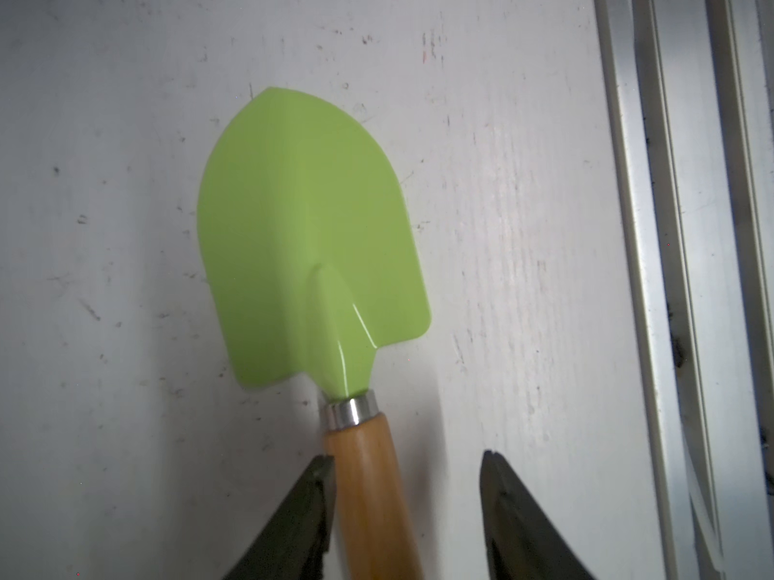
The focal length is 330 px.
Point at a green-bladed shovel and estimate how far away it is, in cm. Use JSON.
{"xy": [311, 226], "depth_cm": 11.9}
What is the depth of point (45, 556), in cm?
12.3
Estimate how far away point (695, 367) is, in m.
0.128
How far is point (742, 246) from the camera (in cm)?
12.8
